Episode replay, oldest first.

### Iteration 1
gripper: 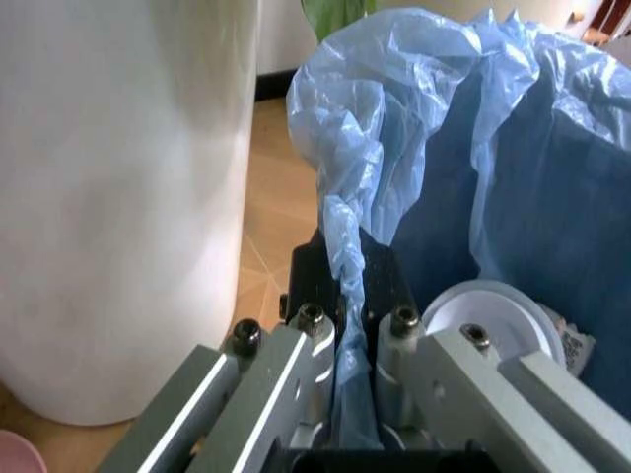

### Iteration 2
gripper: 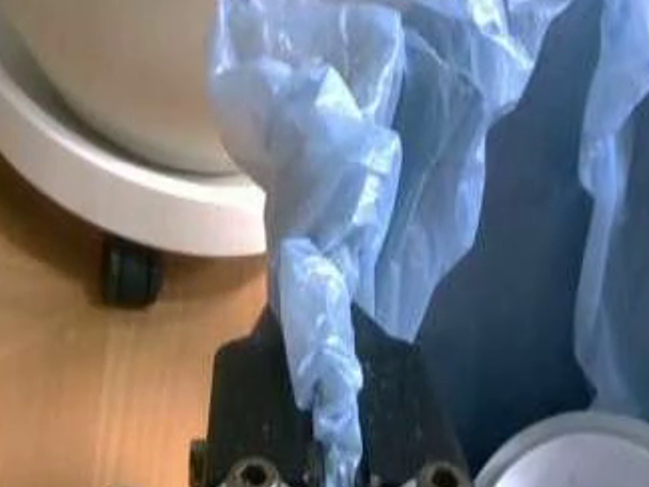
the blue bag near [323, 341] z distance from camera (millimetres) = 106
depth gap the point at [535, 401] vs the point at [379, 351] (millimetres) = 122

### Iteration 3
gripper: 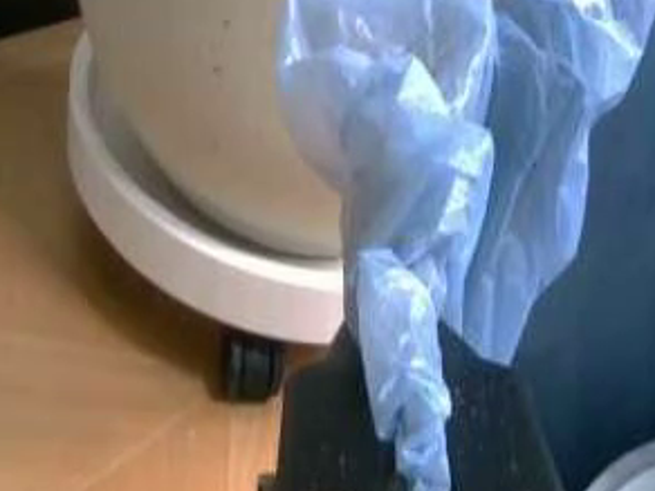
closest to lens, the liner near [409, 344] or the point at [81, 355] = liner near [409, 344]
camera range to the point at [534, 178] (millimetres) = 131
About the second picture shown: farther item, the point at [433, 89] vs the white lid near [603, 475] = white lid near [603, 475]
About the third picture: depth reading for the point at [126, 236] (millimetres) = 581

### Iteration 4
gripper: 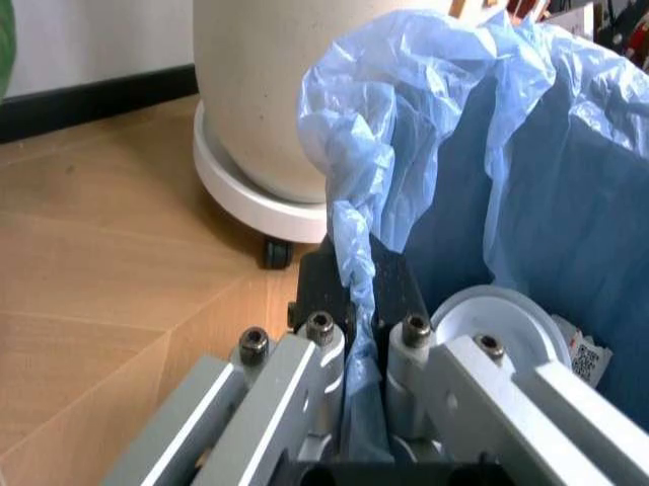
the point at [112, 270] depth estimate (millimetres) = 523
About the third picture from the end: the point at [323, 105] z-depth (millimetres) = 113
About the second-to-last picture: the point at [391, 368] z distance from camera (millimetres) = 103
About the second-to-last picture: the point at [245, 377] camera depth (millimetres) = 591
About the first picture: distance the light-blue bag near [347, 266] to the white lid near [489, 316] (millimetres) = 151
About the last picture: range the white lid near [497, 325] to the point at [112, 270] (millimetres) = 548
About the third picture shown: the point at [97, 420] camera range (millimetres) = 566
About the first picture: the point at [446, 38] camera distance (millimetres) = 122
